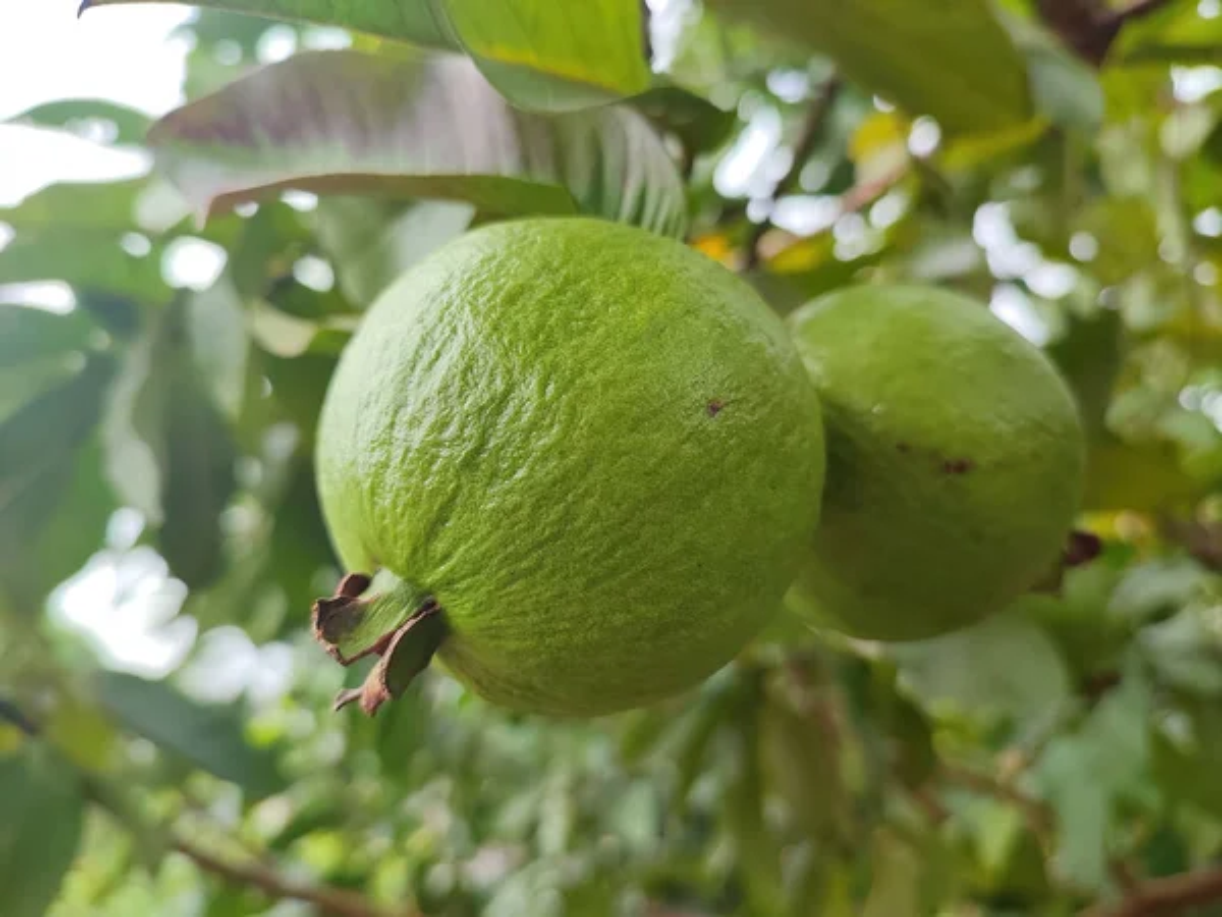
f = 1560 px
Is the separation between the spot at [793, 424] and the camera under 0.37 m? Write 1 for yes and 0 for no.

1

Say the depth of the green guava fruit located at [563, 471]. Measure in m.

approx. 0.206 m

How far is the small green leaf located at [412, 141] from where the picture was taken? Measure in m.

approx. 0.252 m

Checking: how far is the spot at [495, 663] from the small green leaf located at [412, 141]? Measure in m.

approx. 0.089 m

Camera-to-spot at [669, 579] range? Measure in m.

approx. 0.207 m

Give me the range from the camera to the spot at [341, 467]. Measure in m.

approx. 0.220 m

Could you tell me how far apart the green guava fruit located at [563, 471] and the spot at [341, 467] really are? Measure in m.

approx. 0.035 m

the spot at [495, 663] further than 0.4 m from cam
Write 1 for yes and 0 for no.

0

